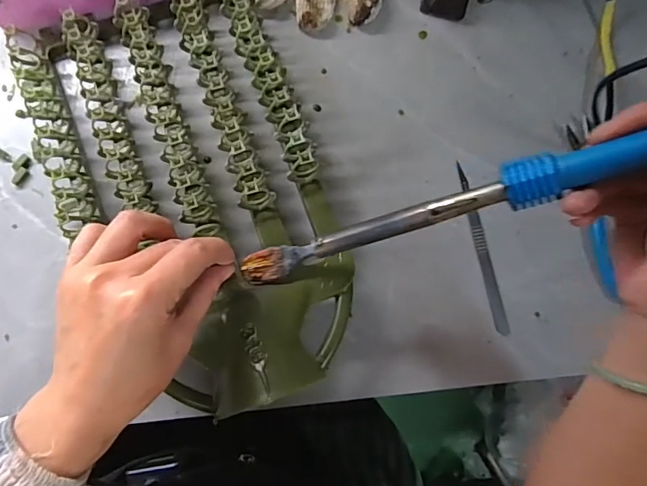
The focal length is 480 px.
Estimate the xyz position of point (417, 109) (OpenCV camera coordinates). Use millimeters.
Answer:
(77, -113, 425)

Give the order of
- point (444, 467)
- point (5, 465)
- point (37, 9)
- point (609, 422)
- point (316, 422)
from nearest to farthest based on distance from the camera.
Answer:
point (5, 465) → point (609, 422) → point (37, 9) → point (316, 422) → point (444, 467)

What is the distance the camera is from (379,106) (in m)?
0.421

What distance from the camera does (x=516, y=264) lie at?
1.363 ft

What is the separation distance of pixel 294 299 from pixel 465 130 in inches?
8.56

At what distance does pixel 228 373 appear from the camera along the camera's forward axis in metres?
0.308

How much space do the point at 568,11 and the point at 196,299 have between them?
1.380 ft

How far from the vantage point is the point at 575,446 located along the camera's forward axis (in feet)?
1.098

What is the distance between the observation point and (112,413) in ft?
0.801

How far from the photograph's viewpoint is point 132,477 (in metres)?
0.356

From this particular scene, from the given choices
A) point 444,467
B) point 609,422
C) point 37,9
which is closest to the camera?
point 609,422

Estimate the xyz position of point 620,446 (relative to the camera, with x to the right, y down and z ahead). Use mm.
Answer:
(178, 125, 309)

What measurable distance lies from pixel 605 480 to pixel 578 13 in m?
0.386

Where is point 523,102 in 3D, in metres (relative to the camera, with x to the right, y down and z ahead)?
(0.171, -0.122, 0.446)

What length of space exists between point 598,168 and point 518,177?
0.036 m

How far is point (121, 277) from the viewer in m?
0.240

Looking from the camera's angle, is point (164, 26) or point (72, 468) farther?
point (164, 26)

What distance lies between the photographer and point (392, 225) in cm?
29.9

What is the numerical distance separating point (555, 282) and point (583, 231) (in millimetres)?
50

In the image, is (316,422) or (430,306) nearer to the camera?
(430,306)

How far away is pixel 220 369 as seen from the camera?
0.311 metres

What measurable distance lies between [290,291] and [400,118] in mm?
188

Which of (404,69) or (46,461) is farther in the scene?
(404,69)
